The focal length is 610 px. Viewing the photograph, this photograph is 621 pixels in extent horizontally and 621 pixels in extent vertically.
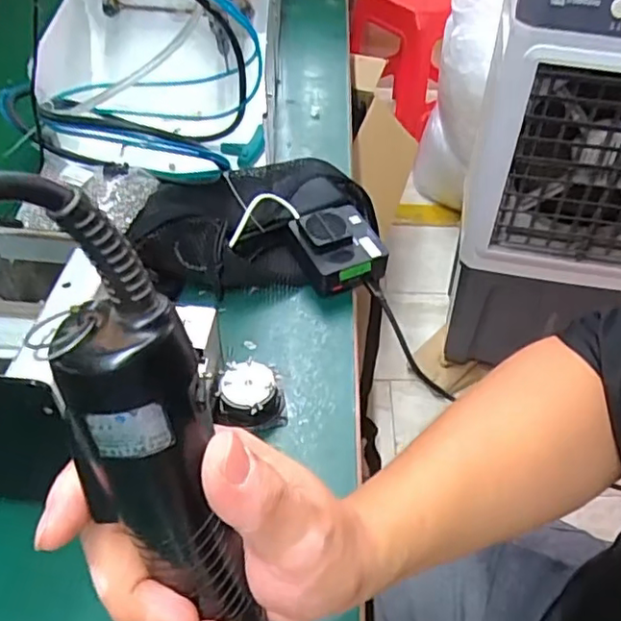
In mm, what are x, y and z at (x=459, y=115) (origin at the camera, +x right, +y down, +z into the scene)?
(368, -481, 1486)

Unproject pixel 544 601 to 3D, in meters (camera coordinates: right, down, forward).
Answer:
(0.192, 0.239, 0.483)

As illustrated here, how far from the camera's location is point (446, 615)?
0.494 metres

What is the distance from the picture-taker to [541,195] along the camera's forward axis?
1.004 metres

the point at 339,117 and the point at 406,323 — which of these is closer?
the point at 339,117

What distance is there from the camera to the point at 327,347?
0.529 m

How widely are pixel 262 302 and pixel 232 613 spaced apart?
347mm

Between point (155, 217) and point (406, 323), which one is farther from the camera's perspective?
point (406, 323)

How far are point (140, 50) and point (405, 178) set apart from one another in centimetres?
116.6

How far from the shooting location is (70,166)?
581 mm

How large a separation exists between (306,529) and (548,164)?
0.895 metres

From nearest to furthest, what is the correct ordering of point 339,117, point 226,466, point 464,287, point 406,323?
point 226,466 < point 339,117 < point 464,287 < point 406,323

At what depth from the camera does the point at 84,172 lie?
1.922 feet

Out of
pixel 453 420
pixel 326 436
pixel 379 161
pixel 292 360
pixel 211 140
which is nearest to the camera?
pixel 453 420

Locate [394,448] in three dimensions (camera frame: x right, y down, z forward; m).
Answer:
(0.183, 0.299, 1.300)

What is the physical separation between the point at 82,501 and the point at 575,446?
25.6 centimetres

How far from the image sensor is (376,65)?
5.216ft

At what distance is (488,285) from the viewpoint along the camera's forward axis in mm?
1250

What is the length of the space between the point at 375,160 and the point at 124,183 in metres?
1.191

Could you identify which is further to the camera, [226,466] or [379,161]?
[379,161]

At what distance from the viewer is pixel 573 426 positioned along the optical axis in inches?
13.04

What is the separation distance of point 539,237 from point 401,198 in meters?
0.799

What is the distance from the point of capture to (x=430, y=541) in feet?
0.953
